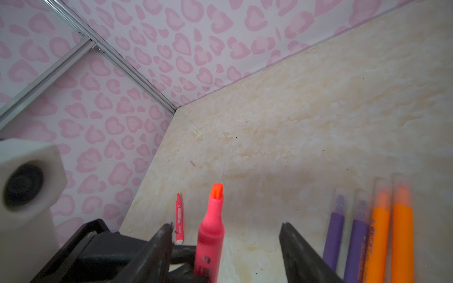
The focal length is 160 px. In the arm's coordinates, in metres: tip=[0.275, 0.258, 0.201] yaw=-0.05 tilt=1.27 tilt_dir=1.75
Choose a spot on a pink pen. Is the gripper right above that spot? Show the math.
Pink pen: at (206, 262)
Where the gripper would land: (223, 232)
Offset right in the picture ≈ -0.013 m
Offset up in the picture ≈ -0.013 m
Picture right, in the arm's axes = (cos(yaw), sin(yaw)) = (cos(-0.05), sin(-0.05)) = (0.999, -0.050)
Picture up, in the arm's axes = (-sin(yaw), cos(yaw)) = (0.050, 0.999)
Move = offset right × picture right + offset up × picture up = -0.013 × (0.999, -0.050) + (-0.013) × (0.050, 0.999) = (-0.014, -0.012) m
New position = tip + move = (0.275, 0.258) + (-0.014, -0.012) = (0.261, 0.246) m
Distance to move = √((-0.014)² + (-0.012)²) = 0.018 m
Lined up (within 0.02 m)? 0.018 < 0.02, so yes
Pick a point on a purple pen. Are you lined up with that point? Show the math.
Purple pen: at (331, 252)
Where the gripper would land: (223, 232)
Offset right in the picture ≈ 0.032 m
Offset up in the picture ≈ 0.009 m (as if seen from straight overhead; perspective puts the point's pixel below the landing spot)
Picture right, in the arm's axes = (cos(yaw), sin(yaw)) = (cos(-0.05), sin(-0.05)) = (0.999, -0.050)
Picture up, in the arm's axes = (-sin(yaw), cos(yaw)) = (0.050, 0.999)
Move = offset right × picture right + offset up × picture up = 0.032 × (0.999, -0.050) + 0.009 × (0.050, 0.999) = (0.032, 0.007) m
New position = tip + move = (0.275, 0.258) + (0.032, 0.007) = (0.307, 0.265) m
Distance to move = √(0.032² + 0.007²) = 0.033 m
Lined up (within 0.02 m)? 0.033 ≥ 0.02, so no
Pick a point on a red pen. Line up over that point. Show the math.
Red pen: at (180, 230)
Where the gripper would land: (223, 232)
Offset right in the picture ≈ -0.256 m
Offset up in the picture ≈ 0.077 m
Picture right, in the arm's axes = (cos(yaw), sin(yaw)) = (cos(-0.05), sin(-0.05)) = (0.999, -0.050)
Picture up, in the arm's axes = (-sin(yaw), cos(yaw)) = (0.050, 0.999)
Move = offset right × picture right + offset up × picture up = -0.256 × (0.999, -0.050) + 0.077 × (0.050, 0.999) = (-0.252, 0.090) m
New position = tip + move = (0.275, 0.258) + (-0.252, 0.090) = (0.023, 0.348) m
Distance to move = √((-0.252)² + 0.090²) = 0.268 m
Lined up already (within 0.02 m)? 0.268 ≥ 0.02, so no
